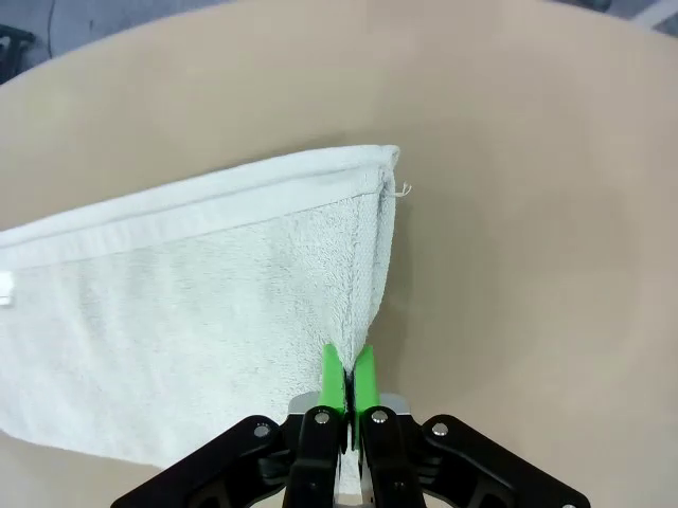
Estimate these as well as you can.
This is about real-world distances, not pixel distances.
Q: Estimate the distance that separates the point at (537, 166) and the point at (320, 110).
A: approximately 123 millimeters
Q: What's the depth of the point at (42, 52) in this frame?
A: approximately 1050 millimeters
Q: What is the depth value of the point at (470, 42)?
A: approximately 181 millimeters
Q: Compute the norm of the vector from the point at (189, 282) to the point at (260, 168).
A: approximately 74 millimeters
